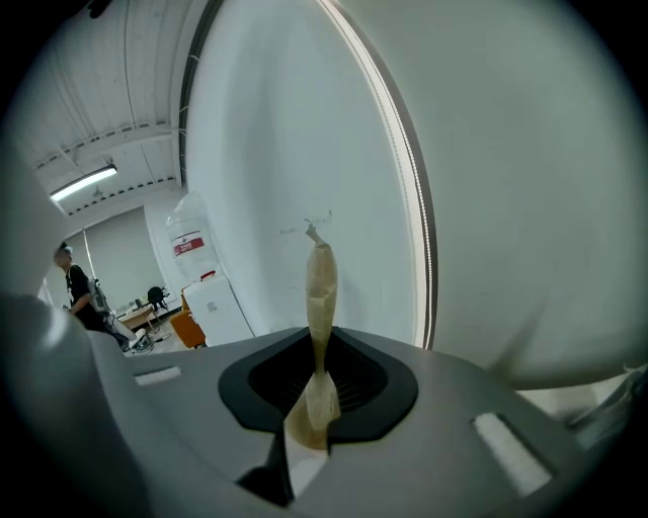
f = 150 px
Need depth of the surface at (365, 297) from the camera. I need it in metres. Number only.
0.157
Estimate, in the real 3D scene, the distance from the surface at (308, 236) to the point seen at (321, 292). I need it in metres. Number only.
0.107
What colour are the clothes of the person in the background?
Black
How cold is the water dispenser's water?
I can't tell from a photo.
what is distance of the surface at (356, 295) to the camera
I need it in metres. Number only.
0.162
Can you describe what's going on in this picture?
A grey gripper with a black centre is in front of a pale wall, with a slender, tan, paper-like object upright at its middle. On the left, a room opens up with a big clear water bottle on a white dispenser, a ceiling light and some office furniture. A person in dark clothes stands further back.
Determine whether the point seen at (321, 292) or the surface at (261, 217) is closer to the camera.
point seen at (321, 292)
